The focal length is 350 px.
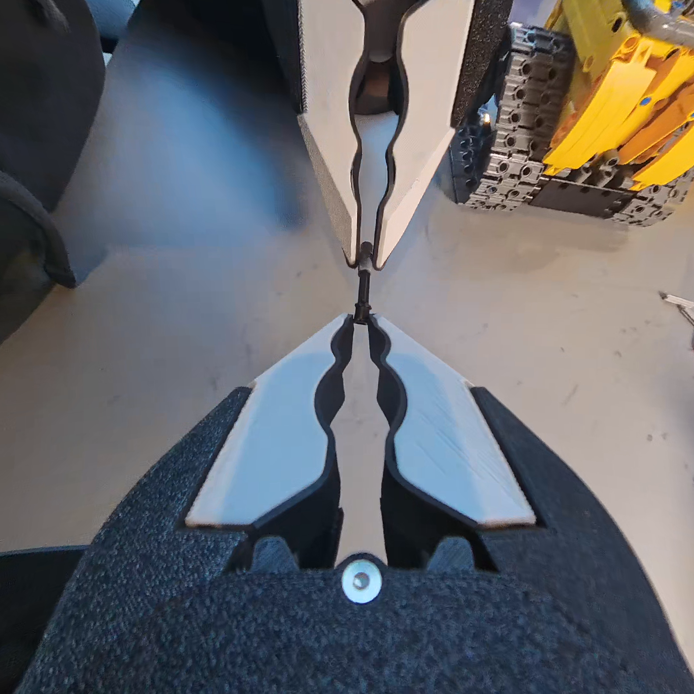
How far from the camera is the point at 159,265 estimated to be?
19.3cm

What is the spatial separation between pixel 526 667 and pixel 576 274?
26.0cm

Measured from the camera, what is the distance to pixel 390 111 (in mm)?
264

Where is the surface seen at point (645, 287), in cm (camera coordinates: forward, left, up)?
(24.8, -22.0, 4.3)

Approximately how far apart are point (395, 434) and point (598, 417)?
0.19 m

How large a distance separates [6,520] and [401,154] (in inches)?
8.42

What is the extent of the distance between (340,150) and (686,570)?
10.96 inches

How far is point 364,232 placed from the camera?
0.728 feet

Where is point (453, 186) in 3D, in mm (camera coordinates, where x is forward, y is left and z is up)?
(249, -77, 114)

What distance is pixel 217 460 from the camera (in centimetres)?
7.6

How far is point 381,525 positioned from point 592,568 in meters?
0.12

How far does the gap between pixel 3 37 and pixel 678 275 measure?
0.42 metres

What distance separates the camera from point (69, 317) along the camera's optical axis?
0.578ft

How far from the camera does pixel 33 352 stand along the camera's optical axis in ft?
0.55

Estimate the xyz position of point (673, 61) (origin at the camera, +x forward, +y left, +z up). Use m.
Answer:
(0.158, -0.153, 0.133)

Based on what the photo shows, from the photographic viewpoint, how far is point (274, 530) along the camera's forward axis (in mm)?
64

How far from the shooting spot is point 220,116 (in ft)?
0.77

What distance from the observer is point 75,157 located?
0.20 metres
